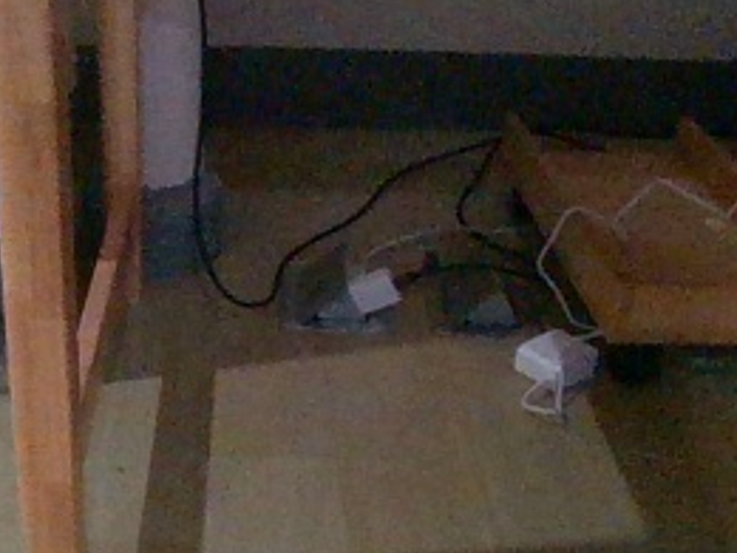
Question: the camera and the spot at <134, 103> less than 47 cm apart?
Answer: Nope

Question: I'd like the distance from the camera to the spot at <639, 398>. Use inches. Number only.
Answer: 41.8

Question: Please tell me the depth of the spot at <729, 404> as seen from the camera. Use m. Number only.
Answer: 1.068

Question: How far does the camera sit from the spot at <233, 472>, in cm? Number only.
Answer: 90.9

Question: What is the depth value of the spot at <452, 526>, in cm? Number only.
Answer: 88.3

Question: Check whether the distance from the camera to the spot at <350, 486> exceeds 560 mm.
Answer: Yep

